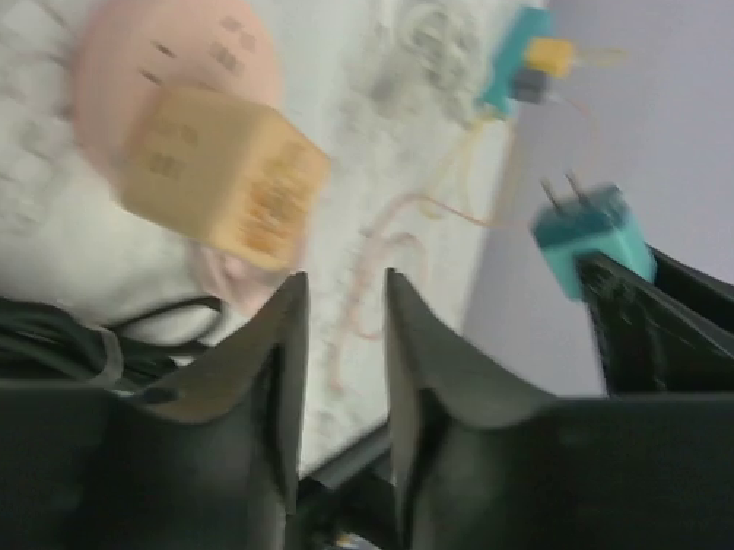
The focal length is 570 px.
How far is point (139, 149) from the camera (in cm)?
22.8
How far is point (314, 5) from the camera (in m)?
0.353
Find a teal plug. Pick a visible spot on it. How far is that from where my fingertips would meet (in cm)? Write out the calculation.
Where the fingertips would meet: at (344, 288), depth ≈ 14.9 cm
Teal plug: at (594, 222), depth ≈ 25.6 cm
Ahead = object depth - fingertip depth = 25.6 - 14.9 = 10.7 cm
Right of the fingertips ≈ 11.1 cm
Down from the fingertips ≈ -1.6 cm
Total distance = sqrt(ahead^2 + right^2 + down^2) = sqrt(10.7^2 + 11.1^2 + (-1.6)^2) = 15.5 cm
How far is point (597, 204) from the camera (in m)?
0.259
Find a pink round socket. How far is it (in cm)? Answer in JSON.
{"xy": [159, 35], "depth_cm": 22.9}
